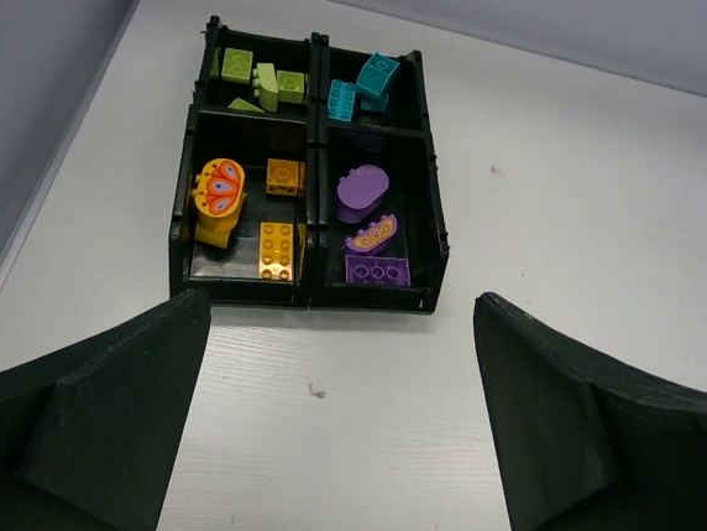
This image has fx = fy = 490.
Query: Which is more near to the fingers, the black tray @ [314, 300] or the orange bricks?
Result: the black tray
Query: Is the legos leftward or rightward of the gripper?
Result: left
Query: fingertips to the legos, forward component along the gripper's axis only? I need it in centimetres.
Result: about 20.7 cm
